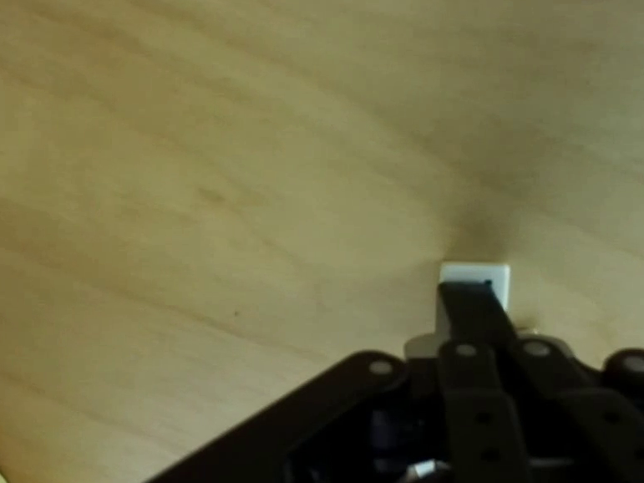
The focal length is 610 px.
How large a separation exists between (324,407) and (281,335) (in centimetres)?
8.2

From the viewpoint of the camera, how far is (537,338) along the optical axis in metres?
0.13

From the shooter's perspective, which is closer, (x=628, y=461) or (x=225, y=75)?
(x=628, y=461)

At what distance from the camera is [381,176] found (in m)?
0.16

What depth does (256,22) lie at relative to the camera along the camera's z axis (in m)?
0.15

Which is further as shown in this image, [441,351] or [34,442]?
[34,442]

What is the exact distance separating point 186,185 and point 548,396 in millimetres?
112

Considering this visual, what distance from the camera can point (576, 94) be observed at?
0.15 metres

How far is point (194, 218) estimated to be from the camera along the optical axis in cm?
17.8

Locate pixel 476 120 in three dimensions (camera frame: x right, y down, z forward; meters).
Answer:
(0.039, -0.031, 0.154)

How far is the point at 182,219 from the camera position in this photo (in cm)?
17.9

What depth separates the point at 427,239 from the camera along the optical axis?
16.9 centimetres

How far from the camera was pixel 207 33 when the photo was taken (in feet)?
0.52

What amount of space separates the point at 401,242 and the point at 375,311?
2.3cm

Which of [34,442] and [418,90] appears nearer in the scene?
[418,90]

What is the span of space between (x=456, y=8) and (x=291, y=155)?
0.182 ft

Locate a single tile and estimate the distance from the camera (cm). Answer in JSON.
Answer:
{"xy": [499, 276], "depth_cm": 16.8}

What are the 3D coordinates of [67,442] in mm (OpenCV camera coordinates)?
(-88, 70, 218)
